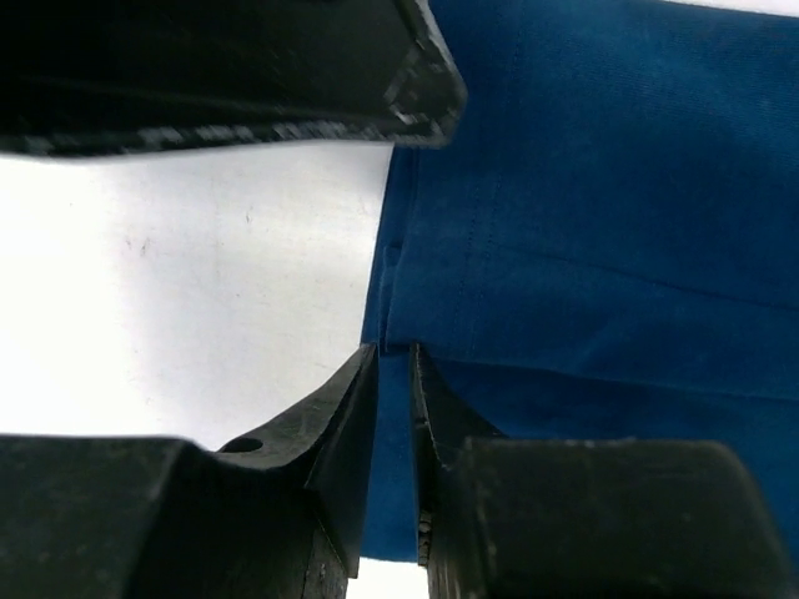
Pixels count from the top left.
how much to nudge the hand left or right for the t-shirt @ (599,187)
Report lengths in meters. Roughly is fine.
0.06 m to the right to line up with the t-shirt @ (599,187).
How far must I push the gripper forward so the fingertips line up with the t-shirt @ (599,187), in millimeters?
Around 32 mm forward.
